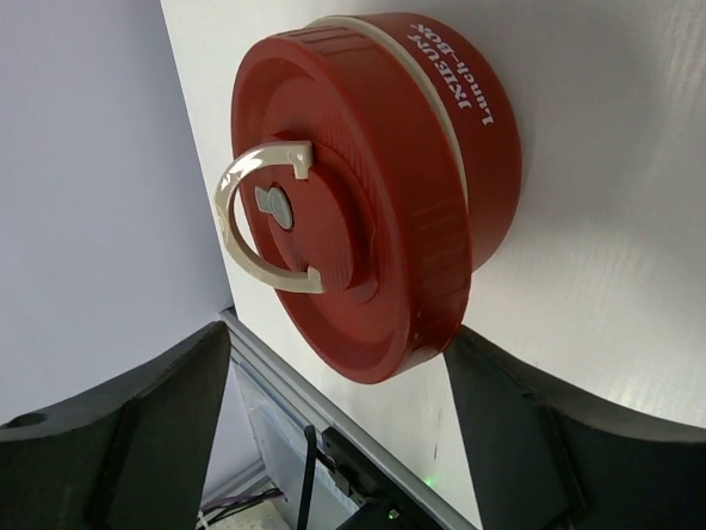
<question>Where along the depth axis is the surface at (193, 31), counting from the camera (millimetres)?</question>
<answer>Maybe 331 millimetres.</answer>
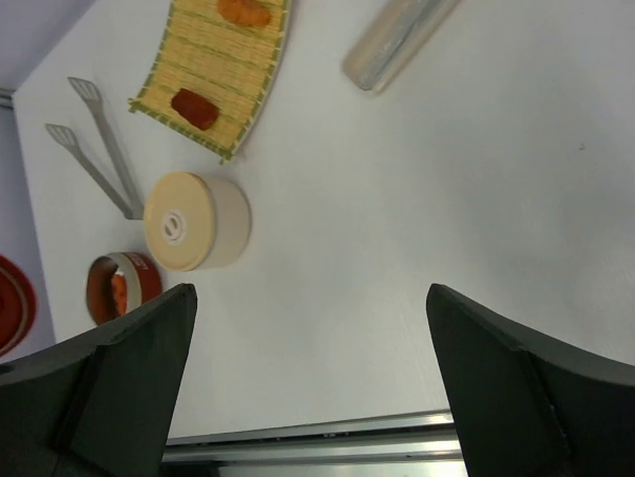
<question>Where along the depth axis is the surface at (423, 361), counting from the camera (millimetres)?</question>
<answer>Maybe 394 millimetres.</answer>
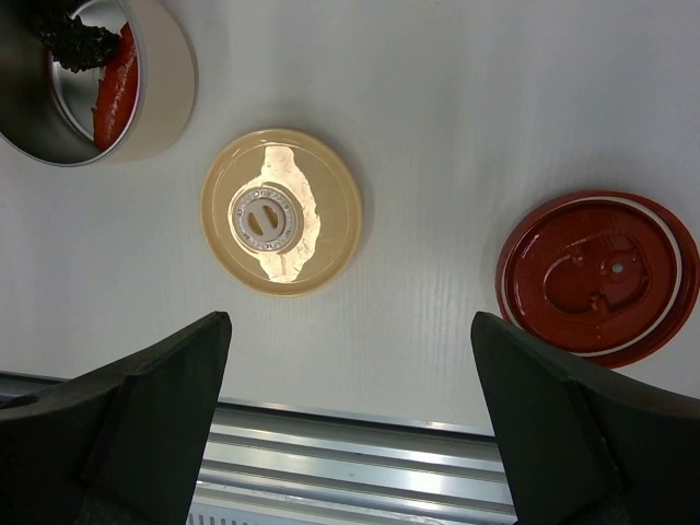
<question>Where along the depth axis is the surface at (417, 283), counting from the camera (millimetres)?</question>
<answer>Maybe 299 millimetres.</answer>
